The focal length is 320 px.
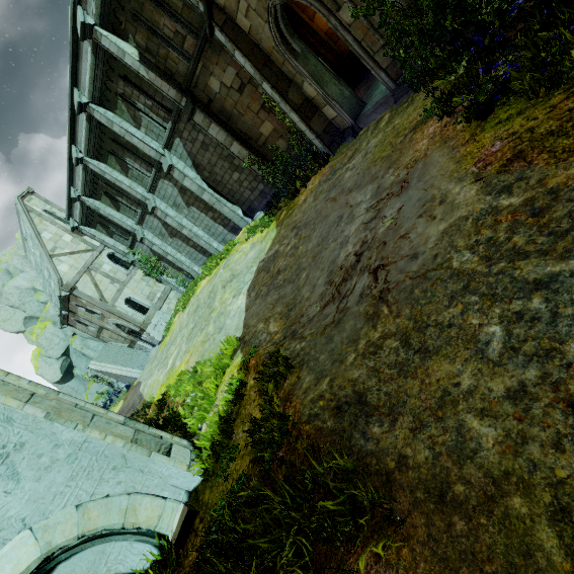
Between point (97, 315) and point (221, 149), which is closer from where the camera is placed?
point (221, 149)

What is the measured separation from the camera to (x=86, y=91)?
48.2 feet

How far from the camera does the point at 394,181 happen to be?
6195 millimetres

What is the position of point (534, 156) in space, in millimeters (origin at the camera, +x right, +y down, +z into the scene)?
(2721, -1435, 3648)

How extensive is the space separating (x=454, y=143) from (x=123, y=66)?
47.0 feet

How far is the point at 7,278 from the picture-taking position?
34397 millimetres

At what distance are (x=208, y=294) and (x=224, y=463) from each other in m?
11.1

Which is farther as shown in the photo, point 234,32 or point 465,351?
point 234,32

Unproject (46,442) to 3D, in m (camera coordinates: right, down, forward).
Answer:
(-3.53, 2.28, 4.64)

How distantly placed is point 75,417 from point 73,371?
3708cm

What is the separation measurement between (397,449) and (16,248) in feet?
176

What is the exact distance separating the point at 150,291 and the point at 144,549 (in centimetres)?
2219

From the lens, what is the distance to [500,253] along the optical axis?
3.32 meters

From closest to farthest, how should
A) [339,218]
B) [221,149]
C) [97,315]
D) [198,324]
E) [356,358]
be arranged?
[356,358] → [339,218] → [198,324] → [221,149] → [97,315]

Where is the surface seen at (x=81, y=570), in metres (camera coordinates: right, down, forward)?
(-2.98, 4.12, 4.57)

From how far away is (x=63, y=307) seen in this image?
24533 millimetres

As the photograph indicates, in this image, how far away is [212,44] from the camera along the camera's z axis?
39.1 feet

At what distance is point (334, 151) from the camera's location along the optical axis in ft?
37.3

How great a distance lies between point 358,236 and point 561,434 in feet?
14.7

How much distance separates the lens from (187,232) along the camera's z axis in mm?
19772

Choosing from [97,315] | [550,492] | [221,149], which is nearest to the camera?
[550,492]

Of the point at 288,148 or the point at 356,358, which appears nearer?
the point at 356,358

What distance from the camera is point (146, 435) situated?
17.5 ft
